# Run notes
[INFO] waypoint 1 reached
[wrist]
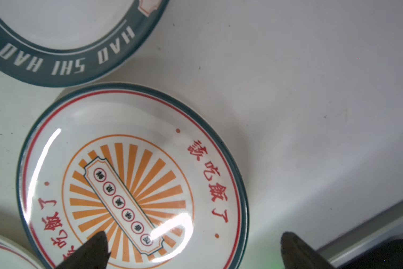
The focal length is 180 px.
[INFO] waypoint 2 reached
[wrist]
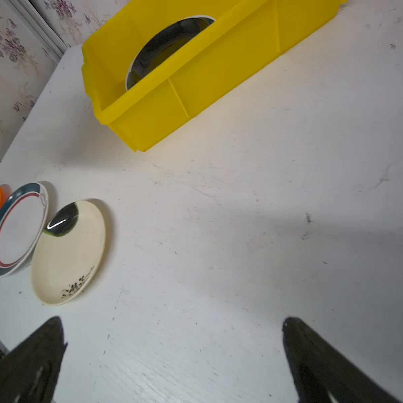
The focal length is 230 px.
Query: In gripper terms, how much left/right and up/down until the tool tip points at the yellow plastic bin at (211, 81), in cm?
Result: Lining up the fingers on the yellow plastic bin at (211, 81) means moving them 6.1 cm right and 8.4 cm up.
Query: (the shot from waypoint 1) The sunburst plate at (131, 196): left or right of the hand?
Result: In the photo, the sunburst plate at (131, 196) is found to the left of the gripper.
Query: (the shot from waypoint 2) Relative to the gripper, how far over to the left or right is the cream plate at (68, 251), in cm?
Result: Compared with the fingertips, the cream plate at (68, 251) sits off to the side by 16.4 cm left.
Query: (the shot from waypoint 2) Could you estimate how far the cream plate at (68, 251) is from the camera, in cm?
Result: In camera coordinates, the cream plate at (68, 251) has a depth of 36.8 cm.
